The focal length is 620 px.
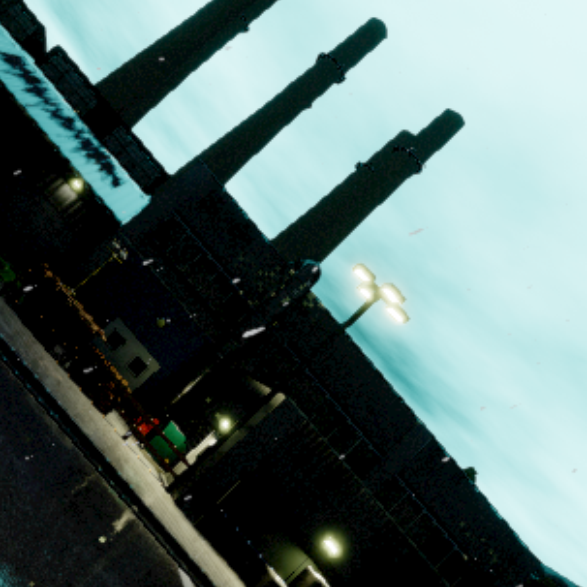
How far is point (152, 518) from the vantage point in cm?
1553

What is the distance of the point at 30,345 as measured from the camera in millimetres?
17091

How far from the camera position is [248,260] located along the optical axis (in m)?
29.1

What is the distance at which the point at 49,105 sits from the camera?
30.2 metres

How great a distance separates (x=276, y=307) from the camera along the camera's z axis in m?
28.3

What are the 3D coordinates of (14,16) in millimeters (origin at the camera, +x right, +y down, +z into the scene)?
(-17360, -17303, 34571)

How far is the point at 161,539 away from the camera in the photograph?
15418 millimetres

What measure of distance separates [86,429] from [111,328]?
12.0 meters

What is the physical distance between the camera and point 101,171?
30693 mm

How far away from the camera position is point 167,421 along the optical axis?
23950 millimetres

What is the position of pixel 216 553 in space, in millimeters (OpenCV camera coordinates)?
(-2691, 8147, 20438)

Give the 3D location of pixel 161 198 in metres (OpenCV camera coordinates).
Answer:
(-6.15, -4.38, 27.48)

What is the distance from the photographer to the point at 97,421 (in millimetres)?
18251

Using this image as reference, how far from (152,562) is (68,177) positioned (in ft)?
82.9
